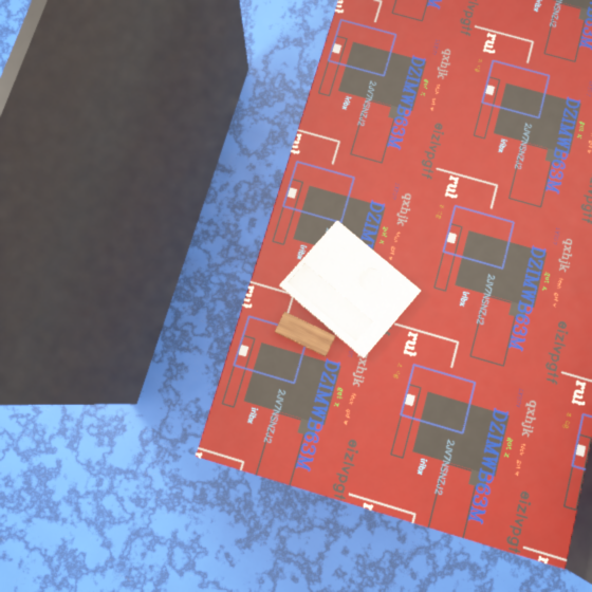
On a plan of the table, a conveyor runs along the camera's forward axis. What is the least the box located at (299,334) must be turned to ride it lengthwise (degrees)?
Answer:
65
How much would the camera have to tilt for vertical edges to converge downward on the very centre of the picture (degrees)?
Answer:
10
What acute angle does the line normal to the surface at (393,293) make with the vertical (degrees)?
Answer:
0
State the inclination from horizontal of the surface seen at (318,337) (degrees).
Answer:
0
